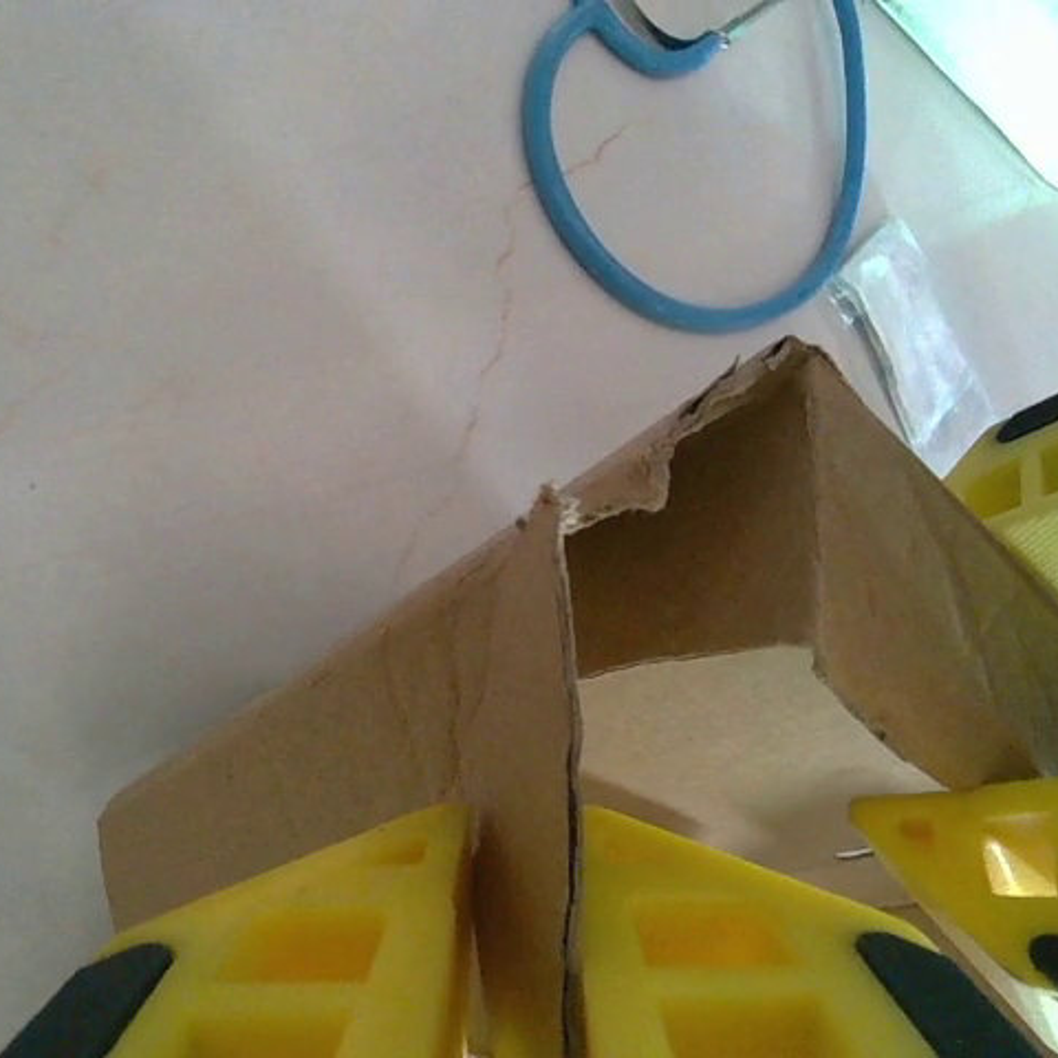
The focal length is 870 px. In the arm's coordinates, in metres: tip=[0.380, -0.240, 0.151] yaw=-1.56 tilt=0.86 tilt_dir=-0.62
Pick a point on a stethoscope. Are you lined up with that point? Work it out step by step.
Stethoscope: pixel (657, 56)
Going straight down, the gripper lands at: (364, 817)
Error right in the image ≈ 0.146 m
Error up in the image ≈ 0.250 m
Image right, in the arm's axes = (cos(yaw), sin(yaw)) = (cos(-1.56), sin(-1.56)) = (0.011, -1.000)
Image up, in the arm's axes = (-sin(yaw), cos(yaw)) = (1.000, 0.011)
Move = error right · image right + error up · image up = 0.146 · (0.011, -1.000) + 0.250 · (1.000, 0.011) = (0.252, -0.143) m
Goal = tip + move = (0.380, -0.240) + (0.252, -0.143) = (0.632, -0.383) m
Length of the move = √(0.252² + (-0.143)²) = 0.290 m
Lined up (within 0.02 m)? 0.290 ≥ 0.02, so no
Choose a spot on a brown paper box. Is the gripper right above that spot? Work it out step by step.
Brown paper box: pixel (779, 574)
Going straight down, the gripper lands at: (364, 817)
Error right in the image ≈ 0.033 m
Error up in the image ≈ 0.032 m
Image right, in the arm's axes = (cos(yaw), sin(yaw)) = (cos(-1.56), sin(-1.56)) = (0.011, -1.000)
Image up, in the arm's axes = (-sin(yaw), cos(yaw)) = (1.000, 0.011)
Move = error right · image right + error up · image up = 0.033 · (0.011, -1.000) + 0.032 · (1.000, 0.011) = (0.032, -0.033) m
Goal = tip + move = (0.380, -0.240) + (0.032, -0.033) = (0.412, -0.273) m
Length of the move = √(0.032² + (-0.033)²) = 0.046 m
Lined up (within 0.02 m)? 0.046 ≥ 0.02, so no
